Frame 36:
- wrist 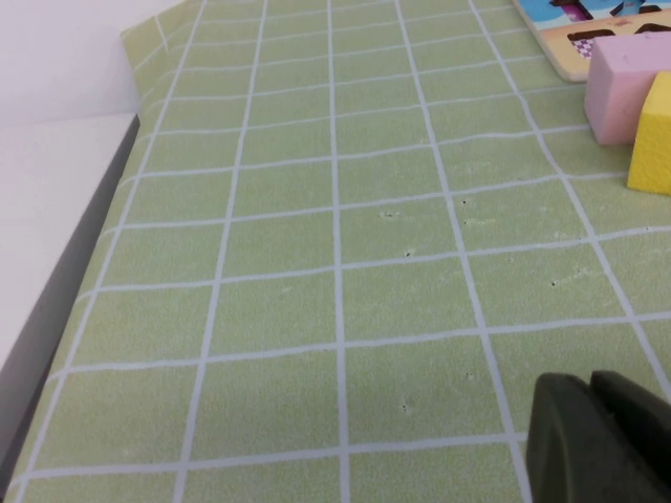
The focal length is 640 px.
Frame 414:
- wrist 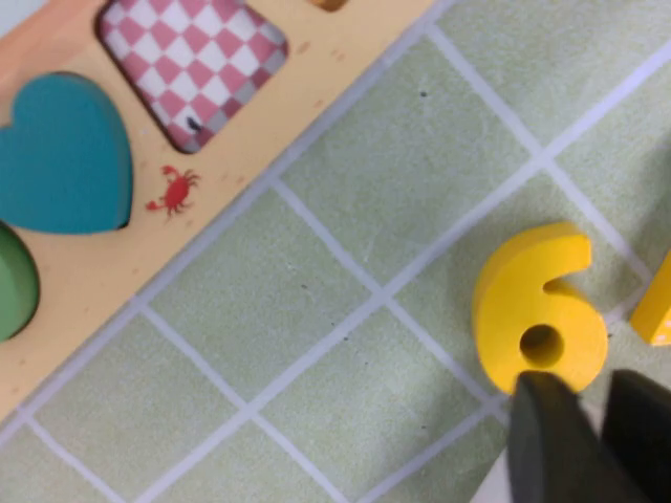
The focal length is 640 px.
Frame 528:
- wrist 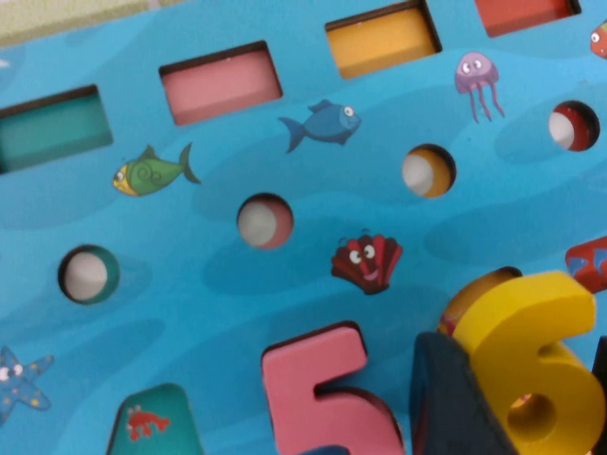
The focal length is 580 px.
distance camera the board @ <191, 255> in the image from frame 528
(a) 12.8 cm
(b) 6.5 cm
(a) 12.8 cm
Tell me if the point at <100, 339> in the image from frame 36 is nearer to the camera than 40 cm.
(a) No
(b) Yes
(b) Yes
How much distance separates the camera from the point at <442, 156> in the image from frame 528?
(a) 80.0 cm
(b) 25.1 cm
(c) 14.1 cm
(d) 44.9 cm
(c) 14.1 cm
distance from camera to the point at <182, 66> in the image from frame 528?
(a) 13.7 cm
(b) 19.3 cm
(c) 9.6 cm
(a) 13.7 cm
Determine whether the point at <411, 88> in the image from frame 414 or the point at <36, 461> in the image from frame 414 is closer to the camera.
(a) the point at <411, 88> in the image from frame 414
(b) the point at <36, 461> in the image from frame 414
(a) the point at <411, 88> in the image from frame 414
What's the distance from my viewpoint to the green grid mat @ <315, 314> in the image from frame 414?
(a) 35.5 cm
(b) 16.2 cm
(b) 16.2 cm
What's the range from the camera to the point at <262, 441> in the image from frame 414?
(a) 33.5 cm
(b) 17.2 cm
(b) 17.2 cm
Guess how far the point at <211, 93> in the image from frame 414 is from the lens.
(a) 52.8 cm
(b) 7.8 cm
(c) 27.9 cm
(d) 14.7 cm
(d) 14.7 cm
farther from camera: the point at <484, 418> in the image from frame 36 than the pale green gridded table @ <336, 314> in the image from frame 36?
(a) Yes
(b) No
(b) No
